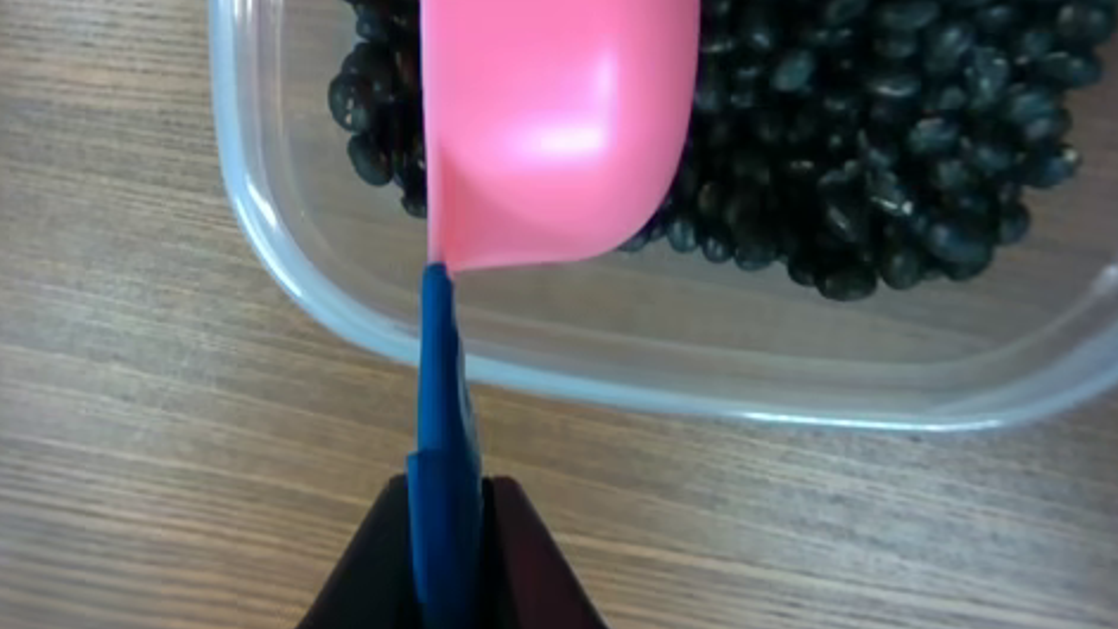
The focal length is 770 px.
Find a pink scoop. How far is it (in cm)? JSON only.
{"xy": [563, 5], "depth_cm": 10.4}
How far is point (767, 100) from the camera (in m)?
0.161
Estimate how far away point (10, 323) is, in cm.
24.3
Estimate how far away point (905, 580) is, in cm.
23.2
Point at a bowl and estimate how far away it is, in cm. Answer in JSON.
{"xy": [651, 331], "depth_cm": 21.3}
